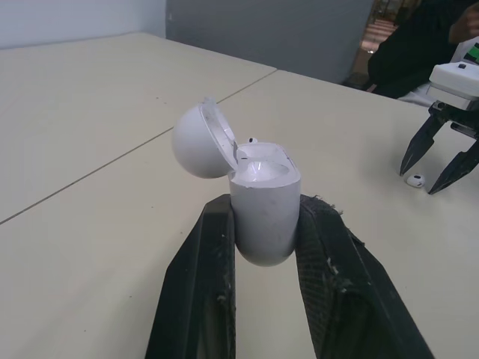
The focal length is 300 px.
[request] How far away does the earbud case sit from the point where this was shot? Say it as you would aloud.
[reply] eight centimetres
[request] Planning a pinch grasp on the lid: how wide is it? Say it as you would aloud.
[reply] two centimetres
